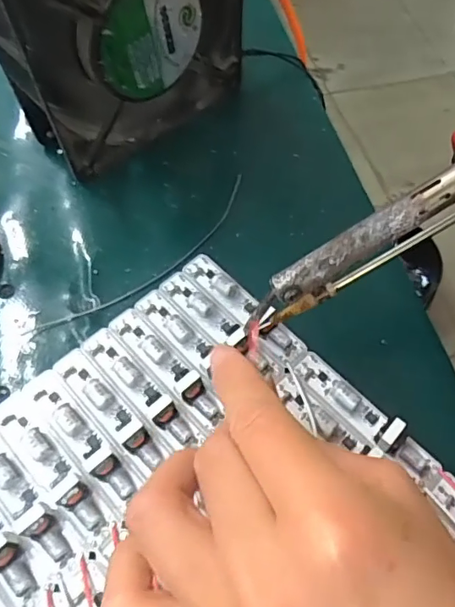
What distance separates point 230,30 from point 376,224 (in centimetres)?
16.6

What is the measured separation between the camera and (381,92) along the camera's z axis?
1379 millimetres

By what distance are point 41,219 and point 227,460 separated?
18.4 cm

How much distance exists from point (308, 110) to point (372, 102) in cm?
117.6

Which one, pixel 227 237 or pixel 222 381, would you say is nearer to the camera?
pixel 222 381

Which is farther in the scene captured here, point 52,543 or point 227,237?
point 227,237

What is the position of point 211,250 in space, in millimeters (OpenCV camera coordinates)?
(-8, -28, 264)

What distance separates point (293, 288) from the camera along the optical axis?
0.647 feet

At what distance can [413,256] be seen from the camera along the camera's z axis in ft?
3.139

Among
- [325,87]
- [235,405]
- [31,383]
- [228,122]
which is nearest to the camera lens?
[235,405]

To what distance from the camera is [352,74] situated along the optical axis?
1401mm

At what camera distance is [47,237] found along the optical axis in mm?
268

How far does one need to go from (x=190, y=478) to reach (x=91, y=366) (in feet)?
0.326

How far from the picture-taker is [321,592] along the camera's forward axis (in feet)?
0.363

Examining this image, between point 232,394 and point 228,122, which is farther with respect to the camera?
point 228,122

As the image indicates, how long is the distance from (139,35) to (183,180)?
7.6 centimetres

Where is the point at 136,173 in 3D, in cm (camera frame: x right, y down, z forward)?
(-5.0, -7.2, 28.5)

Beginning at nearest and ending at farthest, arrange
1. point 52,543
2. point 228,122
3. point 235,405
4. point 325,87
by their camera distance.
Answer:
point 235,405, point 52,543, point 228,122, point 325,87

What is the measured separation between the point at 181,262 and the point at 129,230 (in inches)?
1.33

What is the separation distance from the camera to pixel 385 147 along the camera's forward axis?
4.159ft

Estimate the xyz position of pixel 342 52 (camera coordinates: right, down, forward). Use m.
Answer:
(0.338, -0.732, 1.430)

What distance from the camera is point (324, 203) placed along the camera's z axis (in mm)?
279

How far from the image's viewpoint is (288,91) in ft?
1.037
